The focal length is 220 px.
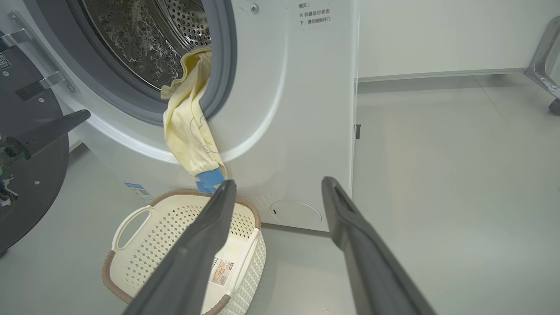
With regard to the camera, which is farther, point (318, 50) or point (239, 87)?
point (239, 87)

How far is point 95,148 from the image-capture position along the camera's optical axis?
0.490m

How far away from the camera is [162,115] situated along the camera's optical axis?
0.382 meters

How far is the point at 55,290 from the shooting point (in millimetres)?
530

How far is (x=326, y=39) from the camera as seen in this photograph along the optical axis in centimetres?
20.5

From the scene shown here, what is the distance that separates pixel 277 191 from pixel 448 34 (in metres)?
0.754

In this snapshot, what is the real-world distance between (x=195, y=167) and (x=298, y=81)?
0.240 m

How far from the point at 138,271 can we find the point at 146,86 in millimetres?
389

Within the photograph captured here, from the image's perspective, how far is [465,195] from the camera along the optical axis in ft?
1.615

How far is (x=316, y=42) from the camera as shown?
210 mm

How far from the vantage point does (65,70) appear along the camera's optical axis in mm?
361

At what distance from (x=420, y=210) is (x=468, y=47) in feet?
1.946

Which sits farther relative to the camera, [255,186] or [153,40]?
[153,40]

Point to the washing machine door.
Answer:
[35,197]

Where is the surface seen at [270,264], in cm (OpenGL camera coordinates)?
(-2.1, -23.7, -47.3)

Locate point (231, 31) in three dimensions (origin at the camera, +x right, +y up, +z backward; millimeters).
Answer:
(-55, 143, -245)

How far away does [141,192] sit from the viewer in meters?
0.589

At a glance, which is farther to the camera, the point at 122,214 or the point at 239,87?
the point at 122,214
